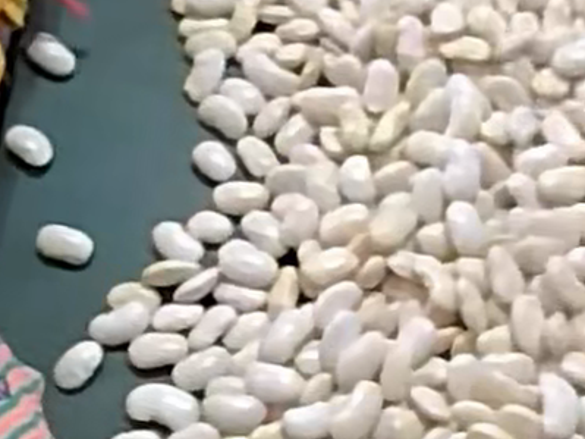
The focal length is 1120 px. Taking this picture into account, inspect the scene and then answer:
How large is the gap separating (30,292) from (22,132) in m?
0.068

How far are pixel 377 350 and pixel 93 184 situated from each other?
0.133 metres

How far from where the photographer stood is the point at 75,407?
1.320 feet

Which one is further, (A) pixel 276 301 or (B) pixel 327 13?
(B) pixel 327 13

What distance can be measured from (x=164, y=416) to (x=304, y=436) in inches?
2.03

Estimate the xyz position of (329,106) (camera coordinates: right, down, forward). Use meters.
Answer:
(0.014, -0.045, 0.456)

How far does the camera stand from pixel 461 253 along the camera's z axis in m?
0.418

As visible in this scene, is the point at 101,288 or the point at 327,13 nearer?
the point at 101,288

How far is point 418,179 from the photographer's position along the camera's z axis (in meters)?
0.434

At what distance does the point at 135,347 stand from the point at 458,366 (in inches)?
4.66

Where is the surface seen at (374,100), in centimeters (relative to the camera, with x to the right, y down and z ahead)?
(3.3, -4.7, 45.4)

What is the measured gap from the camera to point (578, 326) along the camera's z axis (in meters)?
0.403

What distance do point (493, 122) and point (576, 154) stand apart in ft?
0.114

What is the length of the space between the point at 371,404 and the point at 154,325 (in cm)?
8.6

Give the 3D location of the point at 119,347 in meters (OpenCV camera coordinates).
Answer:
(-0.064, 0.048, 0.412)

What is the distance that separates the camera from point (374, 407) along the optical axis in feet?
1.292

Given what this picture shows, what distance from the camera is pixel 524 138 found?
0.449 metres

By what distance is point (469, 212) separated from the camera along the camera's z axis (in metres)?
0.424

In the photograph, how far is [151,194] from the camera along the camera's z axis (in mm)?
441

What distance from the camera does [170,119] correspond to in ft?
1.515
